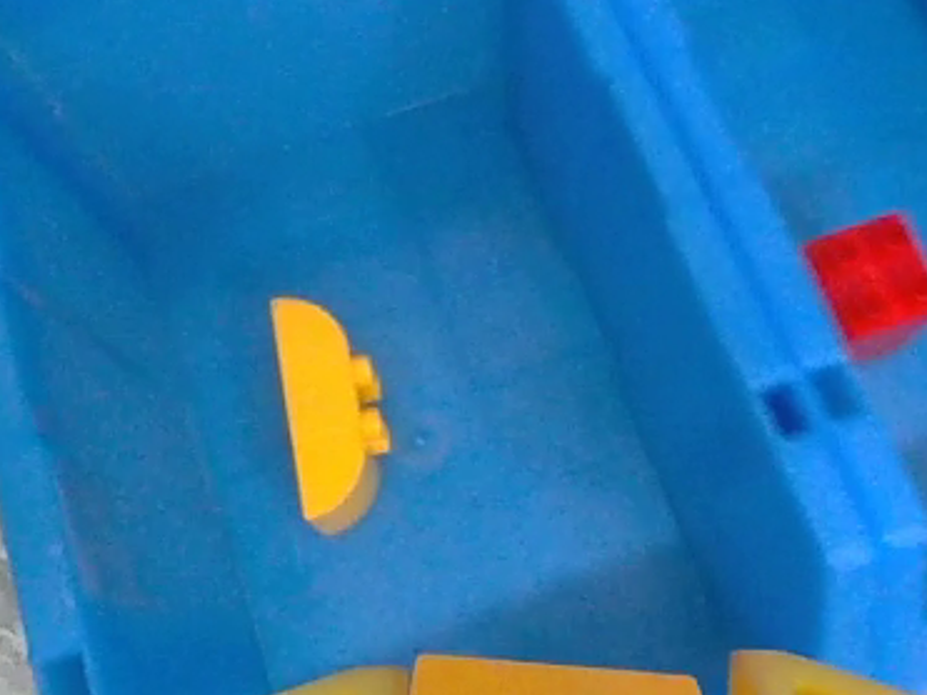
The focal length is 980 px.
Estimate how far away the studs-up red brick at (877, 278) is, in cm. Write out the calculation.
Real size ≈ 3.7 cm
Endpoints: (852, 226), (906, 338)
Size in pixels = √((906 − 852)² + (338 − 226)²) = 124 px
Depth = focal length × real size / size in pixels = 980 × 3.7 / 124 = 29.2 cm
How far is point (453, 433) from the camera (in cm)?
29.9
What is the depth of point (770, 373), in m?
0.192
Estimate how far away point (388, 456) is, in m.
0.296
